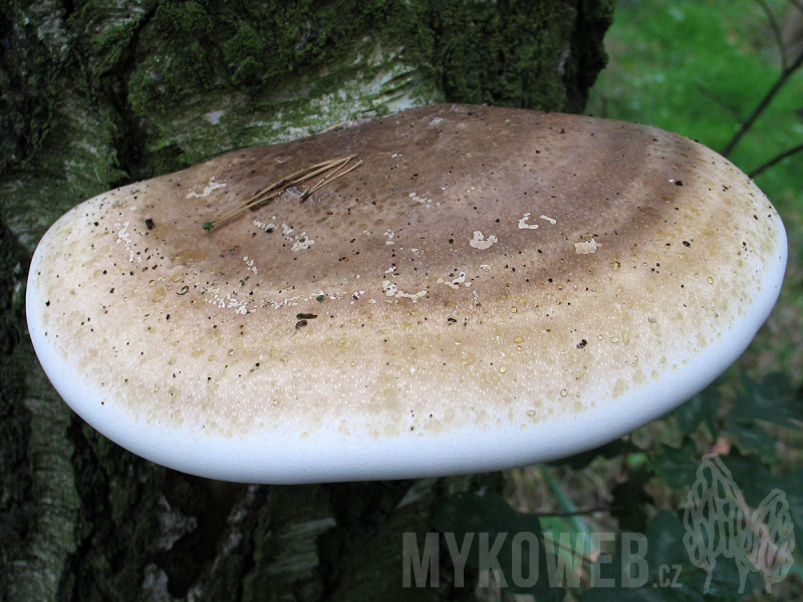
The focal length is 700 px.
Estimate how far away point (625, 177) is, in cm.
17.4
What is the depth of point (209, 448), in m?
0.15
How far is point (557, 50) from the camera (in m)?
0.25
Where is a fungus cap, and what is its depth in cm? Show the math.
Pixel: (407, 298)
Edges: (33, 340), (780, 256)
Size in the image = √((780 - 33)² + (340 - 256)²) = 752 px
True size ≈ 16.9 cm
Depth = focal length · true size / size in the image = 700 · 16.9 / 752 = 15.7 cm
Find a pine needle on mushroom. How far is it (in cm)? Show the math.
Pixel: (288, 183)
Edges: (204, 225), (360, 161)
Size in the image = √((360 - 204)² + (225 - 161)²) = 169 px
True size ≈ 4.5 cm
Depth = focal length · true size / size in the image = 700 · 4.5 / 169 = 18.6 cm
